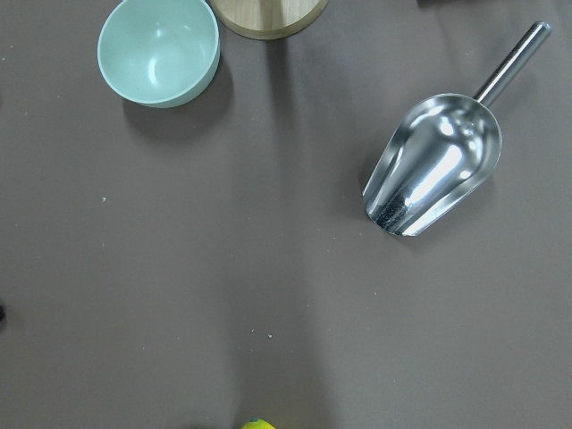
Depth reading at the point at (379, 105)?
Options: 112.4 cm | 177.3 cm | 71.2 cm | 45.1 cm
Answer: 45.1 cm
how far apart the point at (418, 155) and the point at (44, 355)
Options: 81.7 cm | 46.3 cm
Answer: 46.3 cm
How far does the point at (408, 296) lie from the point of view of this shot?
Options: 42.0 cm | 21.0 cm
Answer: 42.0 cm
